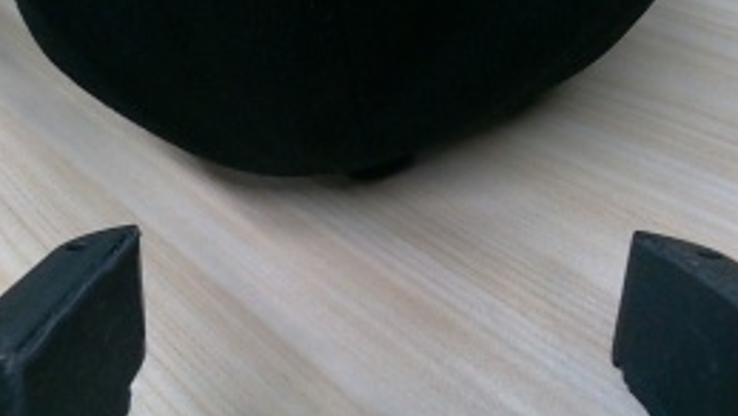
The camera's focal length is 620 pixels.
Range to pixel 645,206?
16.1 cm.
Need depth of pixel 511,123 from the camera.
18.2 cm.
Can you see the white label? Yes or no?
No.
